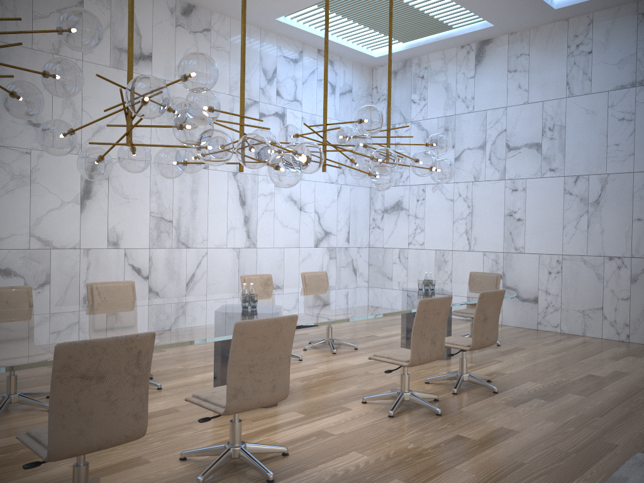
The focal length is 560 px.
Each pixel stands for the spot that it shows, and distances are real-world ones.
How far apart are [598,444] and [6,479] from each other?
13.1 ft

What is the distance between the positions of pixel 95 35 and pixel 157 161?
1.31 m

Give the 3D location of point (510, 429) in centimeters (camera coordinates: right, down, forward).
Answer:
(148, 148, 438)

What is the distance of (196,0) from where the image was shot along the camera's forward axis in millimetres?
8430

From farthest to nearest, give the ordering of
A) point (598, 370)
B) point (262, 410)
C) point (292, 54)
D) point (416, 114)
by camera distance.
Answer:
point (416, 114) → point (292, 54) → point (598, 370) → point (262, 410)

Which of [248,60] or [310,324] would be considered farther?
[248,60]

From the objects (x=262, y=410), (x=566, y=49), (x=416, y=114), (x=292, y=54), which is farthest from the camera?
(x=416, y=114)

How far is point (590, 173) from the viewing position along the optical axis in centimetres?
860

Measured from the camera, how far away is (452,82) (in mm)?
10314

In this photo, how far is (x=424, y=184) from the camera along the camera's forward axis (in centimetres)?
1077

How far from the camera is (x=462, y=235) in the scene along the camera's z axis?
1016cm

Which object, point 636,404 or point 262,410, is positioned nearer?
point 262,410

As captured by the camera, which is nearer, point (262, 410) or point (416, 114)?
point (262, 410)

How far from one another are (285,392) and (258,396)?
0.24m

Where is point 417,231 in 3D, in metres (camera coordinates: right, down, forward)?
(1.87, -0.19, 10.85)

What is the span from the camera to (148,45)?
8061 mm

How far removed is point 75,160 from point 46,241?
1.13 meters

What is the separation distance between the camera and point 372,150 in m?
11.7

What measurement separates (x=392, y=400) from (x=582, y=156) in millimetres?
5676

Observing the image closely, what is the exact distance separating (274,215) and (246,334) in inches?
261

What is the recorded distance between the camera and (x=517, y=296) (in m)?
9.42

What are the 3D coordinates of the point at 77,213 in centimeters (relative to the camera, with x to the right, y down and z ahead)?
(-324, -37, 741)

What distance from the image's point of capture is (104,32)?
7.60 m
